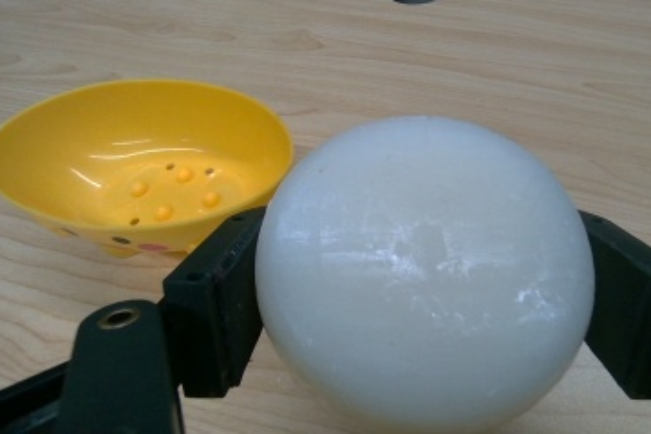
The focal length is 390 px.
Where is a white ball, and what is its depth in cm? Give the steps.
Position in the image: (425, 261)
Opposite edges: (257, 274), (592, 274)
Size in the image = 592 - 257 = 335 px
True size ≈ 6.2 cm
Distance = focal length * true size / size in the image = 390 * 6.2 / 335 = 7.2 cm
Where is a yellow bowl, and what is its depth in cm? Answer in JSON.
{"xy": [136, 158], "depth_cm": 18.7}
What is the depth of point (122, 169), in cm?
18.5
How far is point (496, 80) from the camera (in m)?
0.246
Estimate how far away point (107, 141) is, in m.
0.183
